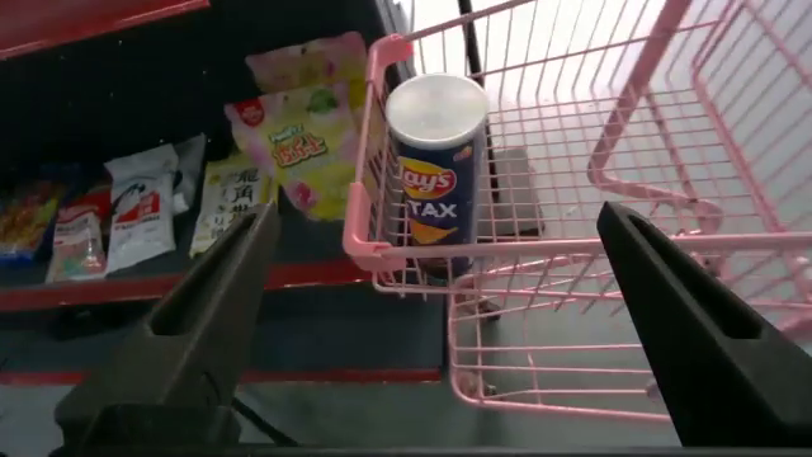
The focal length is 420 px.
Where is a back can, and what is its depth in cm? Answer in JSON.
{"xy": [438, 102], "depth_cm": 27.3}
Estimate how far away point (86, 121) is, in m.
0.793
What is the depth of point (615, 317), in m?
0.965
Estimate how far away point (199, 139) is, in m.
0.806
